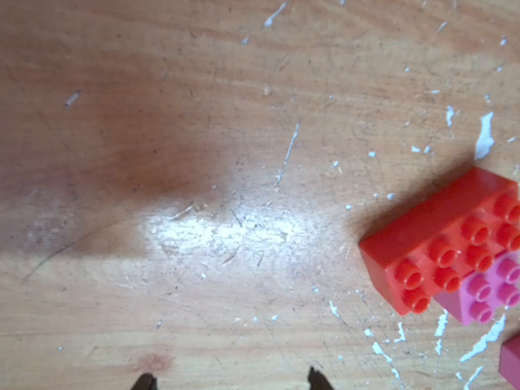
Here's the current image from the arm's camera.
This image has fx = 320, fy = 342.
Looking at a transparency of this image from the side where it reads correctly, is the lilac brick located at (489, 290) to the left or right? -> right
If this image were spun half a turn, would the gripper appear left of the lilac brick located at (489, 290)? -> no
